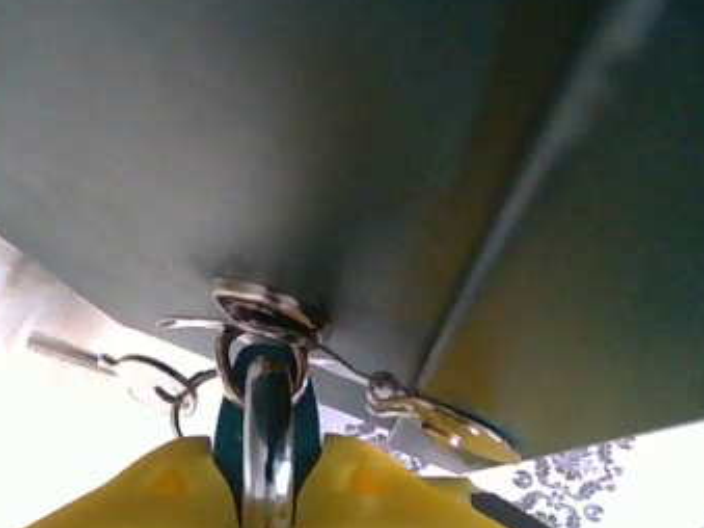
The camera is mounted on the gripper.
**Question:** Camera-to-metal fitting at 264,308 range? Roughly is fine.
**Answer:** roughly 9 centimetres

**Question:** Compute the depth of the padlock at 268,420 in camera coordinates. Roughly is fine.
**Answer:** roughly 8 centimetres

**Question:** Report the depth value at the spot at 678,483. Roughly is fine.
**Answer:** roughly 66 centimetres

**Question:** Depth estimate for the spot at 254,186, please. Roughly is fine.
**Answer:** roughly 7 centimetres

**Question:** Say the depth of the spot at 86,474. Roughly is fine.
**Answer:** roughly 22 centimetres

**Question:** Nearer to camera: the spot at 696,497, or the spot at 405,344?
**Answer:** the spot at 405,344

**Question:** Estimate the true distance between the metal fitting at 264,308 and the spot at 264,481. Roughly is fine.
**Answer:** roughly 2 centimetres

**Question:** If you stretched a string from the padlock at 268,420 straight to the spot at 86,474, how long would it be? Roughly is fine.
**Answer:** roughly 15 centimetres

